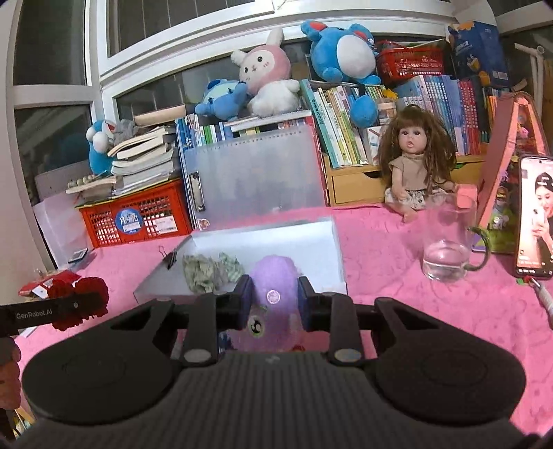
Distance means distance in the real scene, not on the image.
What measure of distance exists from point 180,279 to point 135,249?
0.295 m

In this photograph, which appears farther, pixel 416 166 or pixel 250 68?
pixel 250 68

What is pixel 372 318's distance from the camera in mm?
82

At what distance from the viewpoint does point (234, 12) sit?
0.621m

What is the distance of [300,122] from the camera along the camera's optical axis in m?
0.603

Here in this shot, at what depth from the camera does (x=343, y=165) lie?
0.662m

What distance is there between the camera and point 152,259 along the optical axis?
0.535m

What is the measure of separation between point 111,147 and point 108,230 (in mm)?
257

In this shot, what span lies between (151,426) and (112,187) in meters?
0.759

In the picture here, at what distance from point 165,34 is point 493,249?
104.9 centimetres

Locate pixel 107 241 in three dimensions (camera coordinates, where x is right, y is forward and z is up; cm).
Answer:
(-52.7, 69.7, -6.9)

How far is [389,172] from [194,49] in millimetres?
727

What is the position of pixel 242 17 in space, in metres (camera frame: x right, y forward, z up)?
(-0.098, 0.626, 0.640)

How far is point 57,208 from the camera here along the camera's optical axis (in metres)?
0.570

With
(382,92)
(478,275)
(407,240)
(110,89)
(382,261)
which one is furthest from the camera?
(110,89)

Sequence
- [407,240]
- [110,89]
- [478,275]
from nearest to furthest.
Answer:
1. [478,275]
2. [407,240]
3. [110,89]

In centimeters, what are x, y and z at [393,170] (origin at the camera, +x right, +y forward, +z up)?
(27.0, 52.5, 11.1)

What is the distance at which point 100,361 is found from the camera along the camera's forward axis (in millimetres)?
45

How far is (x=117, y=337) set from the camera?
0.057m

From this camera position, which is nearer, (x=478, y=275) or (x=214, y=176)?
(x=478, y=275)

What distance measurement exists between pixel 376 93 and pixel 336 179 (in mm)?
267

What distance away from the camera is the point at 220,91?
2.105 feet
